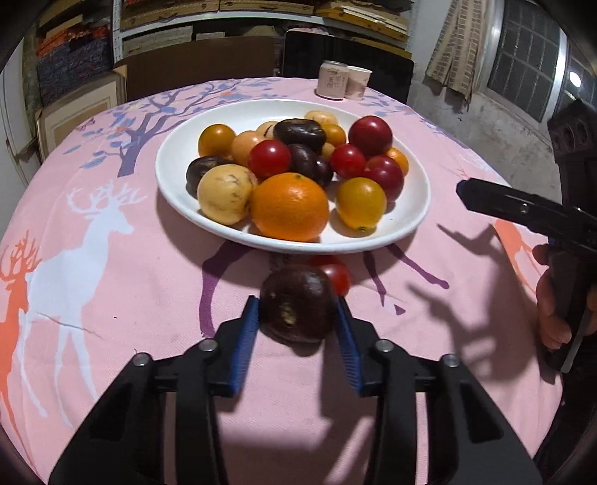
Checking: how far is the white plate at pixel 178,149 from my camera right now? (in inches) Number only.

7.2

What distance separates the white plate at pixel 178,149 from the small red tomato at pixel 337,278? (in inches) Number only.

7.2

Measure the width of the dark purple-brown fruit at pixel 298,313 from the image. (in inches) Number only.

1.5

